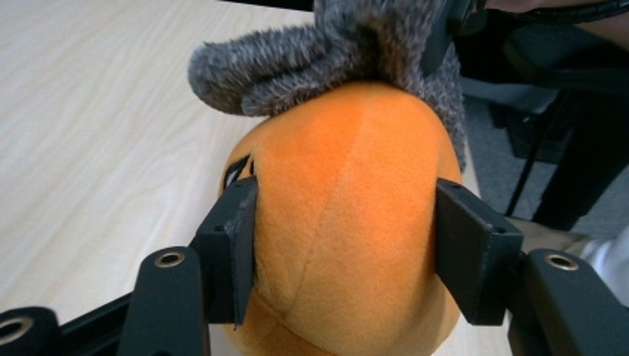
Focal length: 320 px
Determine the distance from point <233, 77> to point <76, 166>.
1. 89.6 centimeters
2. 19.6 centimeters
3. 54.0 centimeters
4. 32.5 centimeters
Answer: 2. 19.6 centimeters
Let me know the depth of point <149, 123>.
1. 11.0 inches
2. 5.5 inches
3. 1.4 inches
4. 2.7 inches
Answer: 1. 11.0 inches
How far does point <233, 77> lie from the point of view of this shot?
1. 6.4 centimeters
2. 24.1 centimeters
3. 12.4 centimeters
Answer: 3. 12.4 centimeters
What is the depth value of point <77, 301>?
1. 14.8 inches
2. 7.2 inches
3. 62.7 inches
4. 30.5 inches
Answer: 2. 7.2 inches
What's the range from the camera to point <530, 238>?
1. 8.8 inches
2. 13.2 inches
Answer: 2. 13.2 inches
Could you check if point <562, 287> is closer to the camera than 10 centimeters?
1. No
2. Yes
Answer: 2. Yes
